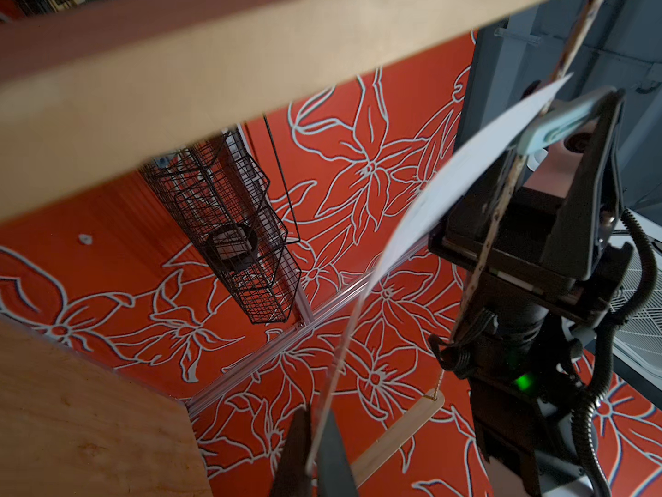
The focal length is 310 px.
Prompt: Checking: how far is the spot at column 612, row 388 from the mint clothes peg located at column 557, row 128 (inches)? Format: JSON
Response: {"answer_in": 37.4}

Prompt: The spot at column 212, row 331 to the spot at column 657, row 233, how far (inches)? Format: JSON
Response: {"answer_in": 84.0}

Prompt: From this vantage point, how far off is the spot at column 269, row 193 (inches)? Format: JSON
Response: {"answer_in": 22.7}

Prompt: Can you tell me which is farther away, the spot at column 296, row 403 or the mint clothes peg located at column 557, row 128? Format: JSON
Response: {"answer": "spot at column 296, row 403"}

